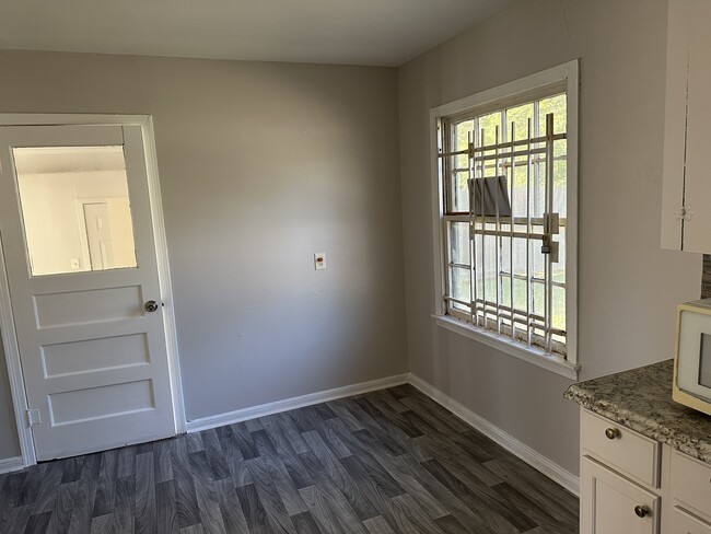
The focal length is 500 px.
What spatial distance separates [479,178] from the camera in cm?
299

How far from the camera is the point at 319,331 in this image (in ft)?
12.3

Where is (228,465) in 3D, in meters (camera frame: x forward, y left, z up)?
(2.99, 0.77, -1.19)

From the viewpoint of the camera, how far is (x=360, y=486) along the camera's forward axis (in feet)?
8.86

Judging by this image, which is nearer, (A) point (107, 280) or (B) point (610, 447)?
(B) point (610, 447)

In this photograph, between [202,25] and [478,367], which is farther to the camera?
[478,367]

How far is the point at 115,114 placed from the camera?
3086mm

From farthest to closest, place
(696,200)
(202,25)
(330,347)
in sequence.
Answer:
(330,347), (202,25), (696,200)

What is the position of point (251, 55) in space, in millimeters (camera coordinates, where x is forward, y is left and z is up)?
(3223, 677, 1373)

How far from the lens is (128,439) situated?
329cm

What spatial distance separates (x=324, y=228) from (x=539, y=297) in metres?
1.64

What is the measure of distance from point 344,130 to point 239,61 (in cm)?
85

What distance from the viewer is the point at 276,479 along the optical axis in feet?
9.22

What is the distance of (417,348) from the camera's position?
3920mm

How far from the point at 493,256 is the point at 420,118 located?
3.82 feet

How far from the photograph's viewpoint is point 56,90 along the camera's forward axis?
9.73 ft

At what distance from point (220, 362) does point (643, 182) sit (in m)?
2.77

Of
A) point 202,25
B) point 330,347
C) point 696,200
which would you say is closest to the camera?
point 696,200

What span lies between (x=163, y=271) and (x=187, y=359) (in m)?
0.62

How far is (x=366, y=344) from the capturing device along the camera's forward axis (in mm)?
3918

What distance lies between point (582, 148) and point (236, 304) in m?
2.37

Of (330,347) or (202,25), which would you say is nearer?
(202,25)

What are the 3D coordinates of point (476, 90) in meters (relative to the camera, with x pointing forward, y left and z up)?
(2.90, -0.71, 1.03)
